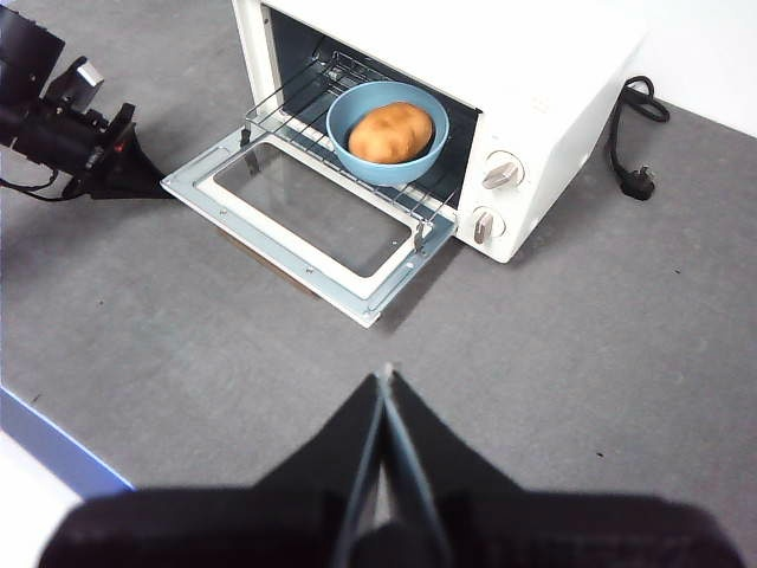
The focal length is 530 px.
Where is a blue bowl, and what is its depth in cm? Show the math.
Location: (363, 97)
Opposite edges: (328, 133), (447, 133)
Size in the image = 447 - 328 = 119 px
True size: about 11.9 cm
Depth = focal length * true size / size in the image = 530 * 11.9 / 119 = 53.0 cm
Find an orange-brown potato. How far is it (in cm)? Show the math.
Location: (395, 130)
Opposite edges: (351, 132), (431, 132)
Size in the image = 431 - 351 = 80 px
True size: about 7.9 cm
Depth = focal length * true size / size in the image = 530 * 7.9 / 80 = 52.3 cm
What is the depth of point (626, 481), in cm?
48.7
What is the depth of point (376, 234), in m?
0.622
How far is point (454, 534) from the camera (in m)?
0.064
